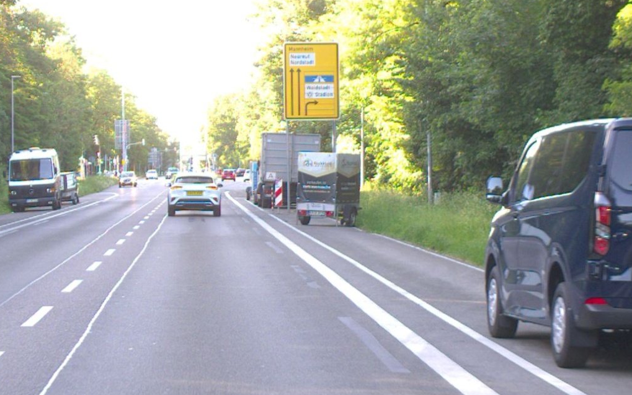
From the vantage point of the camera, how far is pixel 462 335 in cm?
2050

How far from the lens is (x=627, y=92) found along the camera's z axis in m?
54.6

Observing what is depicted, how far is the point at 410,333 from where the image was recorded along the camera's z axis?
20.6 metres

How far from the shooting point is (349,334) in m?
20.3

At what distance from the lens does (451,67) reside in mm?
74602

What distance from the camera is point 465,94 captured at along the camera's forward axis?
245 ft

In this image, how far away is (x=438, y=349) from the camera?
1884cm
